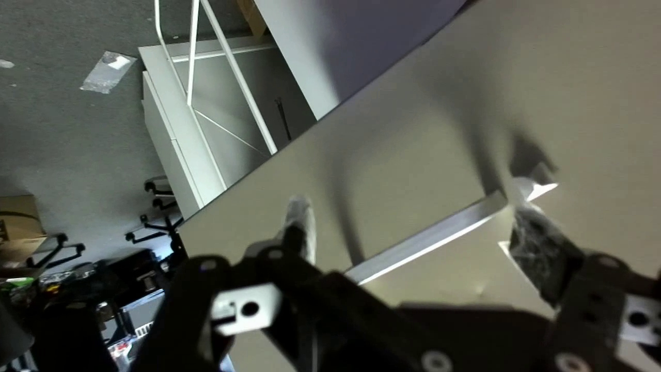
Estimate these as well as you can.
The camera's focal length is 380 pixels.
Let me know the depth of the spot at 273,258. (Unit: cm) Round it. about 11 cm
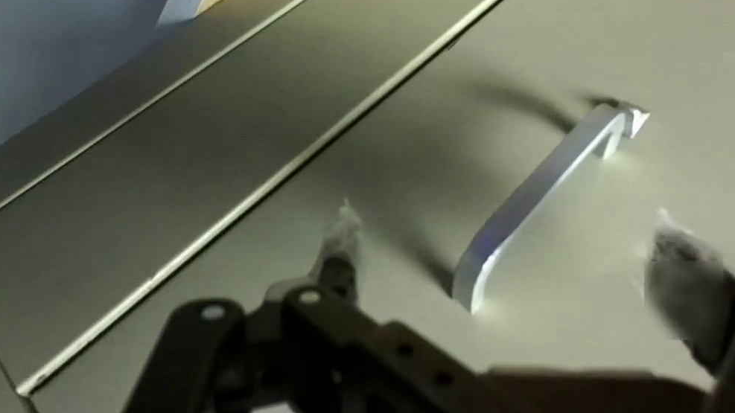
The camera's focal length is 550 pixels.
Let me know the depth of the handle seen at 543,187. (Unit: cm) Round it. about 18 cm
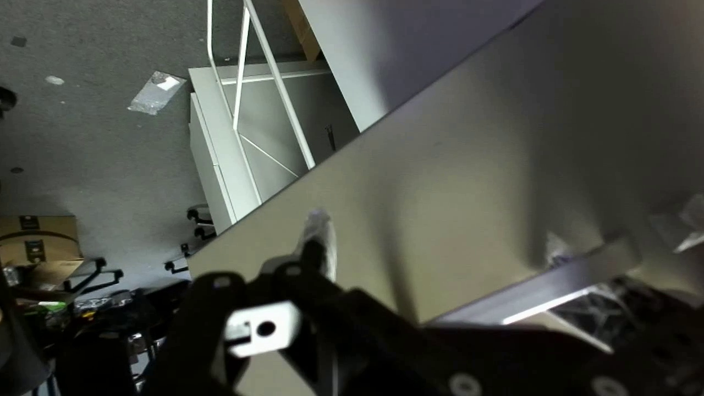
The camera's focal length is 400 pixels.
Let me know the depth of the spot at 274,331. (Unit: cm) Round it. about 11 cm
